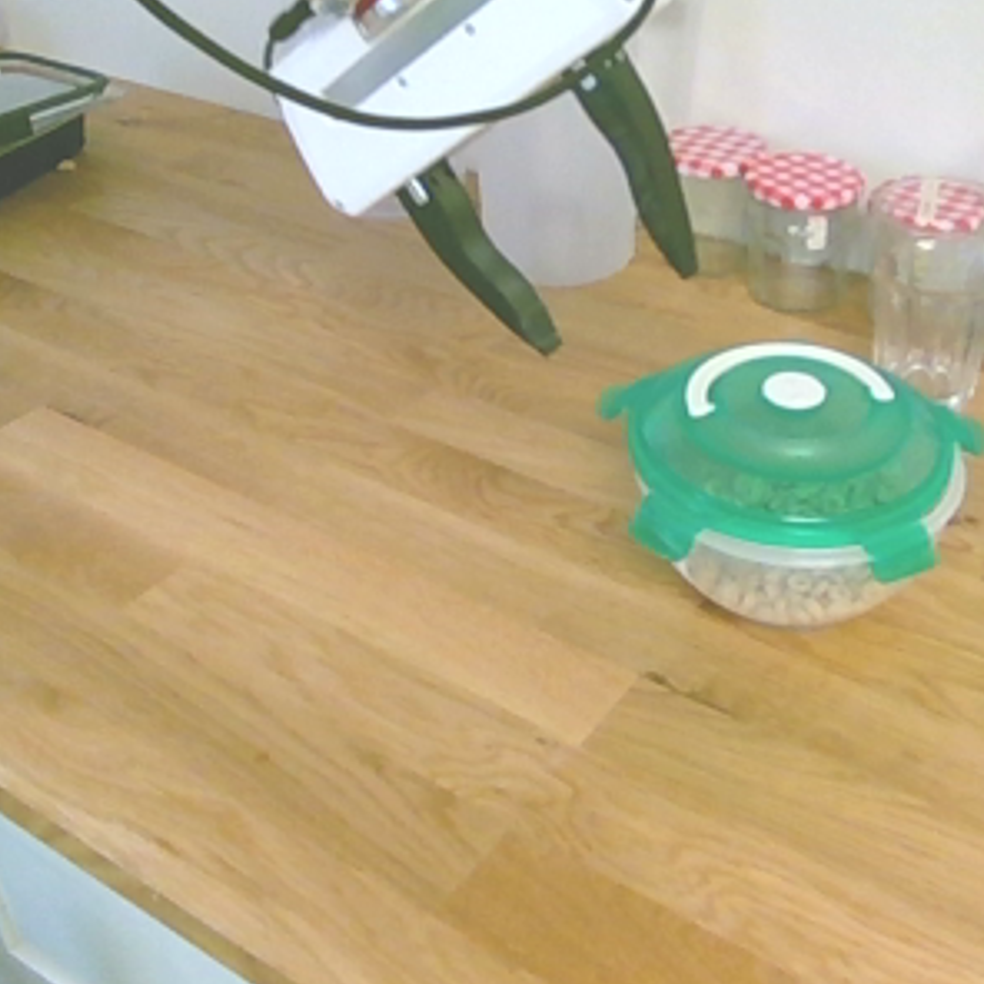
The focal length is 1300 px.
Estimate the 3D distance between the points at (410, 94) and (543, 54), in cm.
7.2
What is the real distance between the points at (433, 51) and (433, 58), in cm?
0.3
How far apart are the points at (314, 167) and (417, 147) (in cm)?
6.2
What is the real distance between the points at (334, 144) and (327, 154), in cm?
0.7
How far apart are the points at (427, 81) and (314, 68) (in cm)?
6.1
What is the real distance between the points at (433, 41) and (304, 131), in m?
0.090
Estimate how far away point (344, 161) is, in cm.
59.0
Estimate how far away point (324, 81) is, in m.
0.581
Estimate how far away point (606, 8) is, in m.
0.500
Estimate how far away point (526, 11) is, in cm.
51.7
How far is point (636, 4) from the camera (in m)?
0.500
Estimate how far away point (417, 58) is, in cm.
55.0
